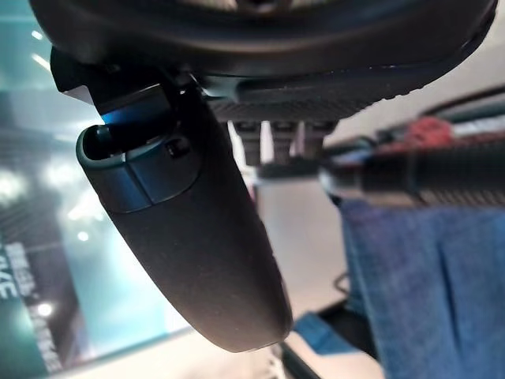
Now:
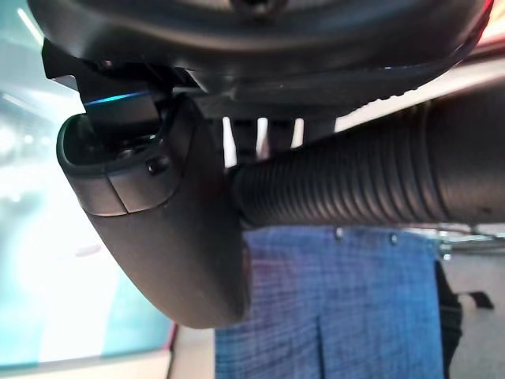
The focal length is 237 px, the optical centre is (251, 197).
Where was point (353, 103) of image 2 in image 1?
on the gripper
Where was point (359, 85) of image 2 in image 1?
on the gripper
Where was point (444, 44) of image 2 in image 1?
on the gripper
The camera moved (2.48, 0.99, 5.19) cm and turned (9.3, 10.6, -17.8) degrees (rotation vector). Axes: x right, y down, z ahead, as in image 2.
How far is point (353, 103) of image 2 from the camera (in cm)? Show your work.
In image 1: it moves with the camera, so can't triangulate
Estimated depth ≈ 6.6 cm
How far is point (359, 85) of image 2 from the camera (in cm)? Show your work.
In image 1: it moves with the camera, so can't triangulate
Estimated depth ≈ 5.6 cm
